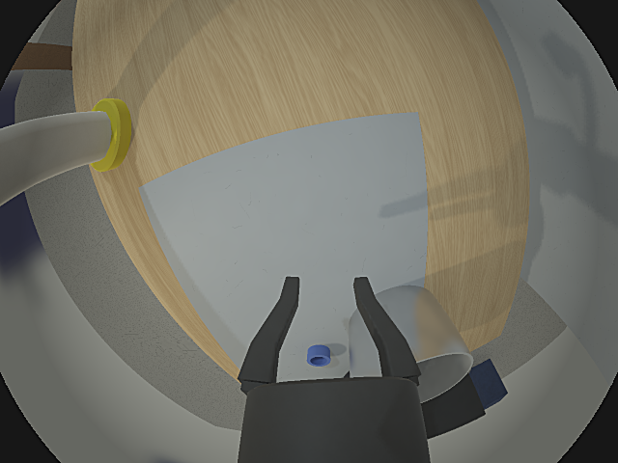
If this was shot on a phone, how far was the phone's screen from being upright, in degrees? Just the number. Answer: 66
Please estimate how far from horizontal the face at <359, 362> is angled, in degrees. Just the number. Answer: 89
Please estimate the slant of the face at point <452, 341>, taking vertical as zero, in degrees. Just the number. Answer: 1
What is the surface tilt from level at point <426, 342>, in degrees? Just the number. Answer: 90
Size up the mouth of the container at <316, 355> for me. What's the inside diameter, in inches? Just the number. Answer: 1
